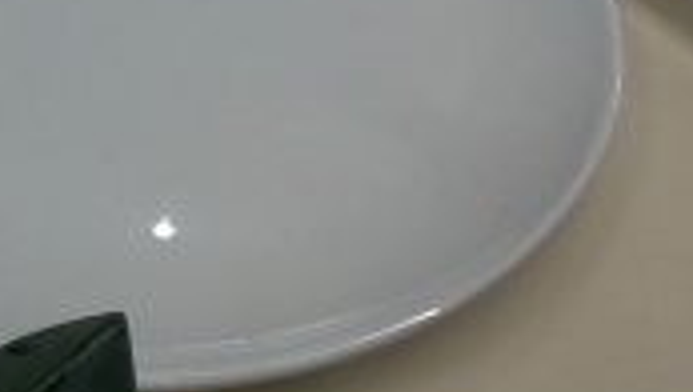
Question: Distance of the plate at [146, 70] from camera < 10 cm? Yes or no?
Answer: no

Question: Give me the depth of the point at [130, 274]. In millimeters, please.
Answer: roughly 192 mm

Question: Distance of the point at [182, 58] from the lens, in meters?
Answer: roughly 0.229 m

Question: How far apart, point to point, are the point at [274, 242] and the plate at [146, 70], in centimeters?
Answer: roughly 6.0 cm

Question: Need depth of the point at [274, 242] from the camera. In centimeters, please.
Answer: roughly 19.6 cm

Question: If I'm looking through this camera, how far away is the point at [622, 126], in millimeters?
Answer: roughly 217 mm

